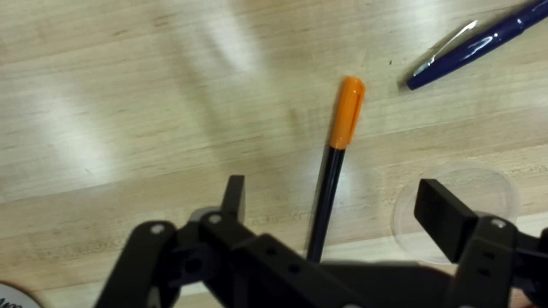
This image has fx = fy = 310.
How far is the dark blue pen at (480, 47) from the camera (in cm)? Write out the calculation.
Real size ≈ 1.1 cm
Opposite edges: (473, 36), (484, 54)
Apparent size = sqrt((484 - 473)^2 + (54 - 36)^2) = 21 px
Distance from the camera = focal length * real size / apparent size = 310 * 1.1 / 21 = 16.2 cm
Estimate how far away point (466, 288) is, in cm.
7.5
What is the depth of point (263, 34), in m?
0.17
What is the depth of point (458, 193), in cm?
21.0
